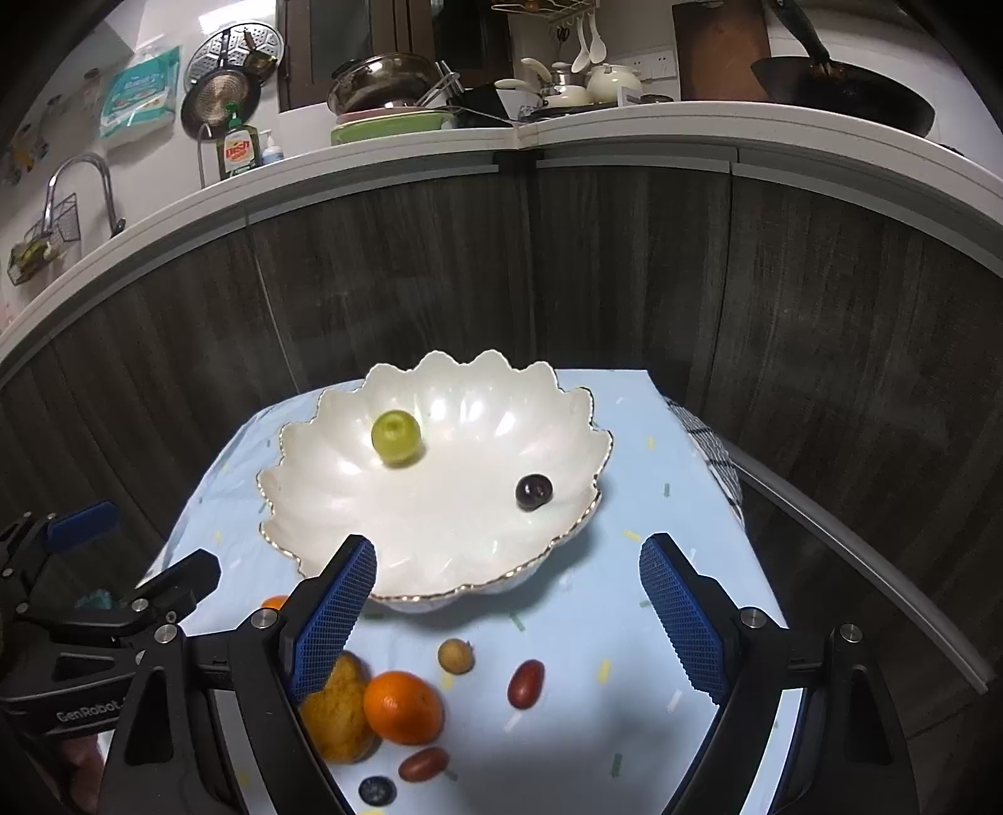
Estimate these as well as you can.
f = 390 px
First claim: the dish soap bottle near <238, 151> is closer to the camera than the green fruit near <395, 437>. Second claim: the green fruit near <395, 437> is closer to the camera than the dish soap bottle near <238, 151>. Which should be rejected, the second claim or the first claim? the first claim
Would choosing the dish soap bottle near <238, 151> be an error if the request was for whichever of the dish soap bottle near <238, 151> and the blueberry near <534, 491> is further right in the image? yes
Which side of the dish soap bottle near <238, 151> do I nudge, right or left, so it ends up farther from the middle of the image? right
